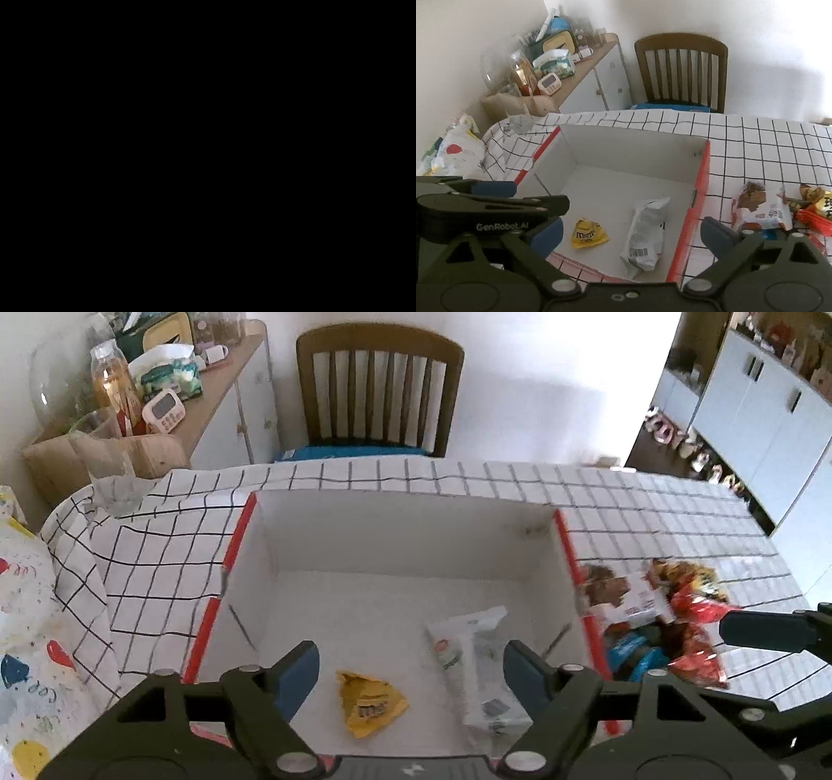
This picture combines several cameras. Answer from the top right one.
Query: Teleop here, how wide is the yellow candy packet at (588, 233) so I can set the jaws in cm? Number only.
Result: 5.3
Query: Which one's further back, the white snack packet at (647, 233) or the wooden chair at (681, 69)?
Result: wooden chair
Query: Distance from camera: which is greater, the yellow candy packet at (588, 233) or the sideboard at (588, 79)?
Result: sideboard
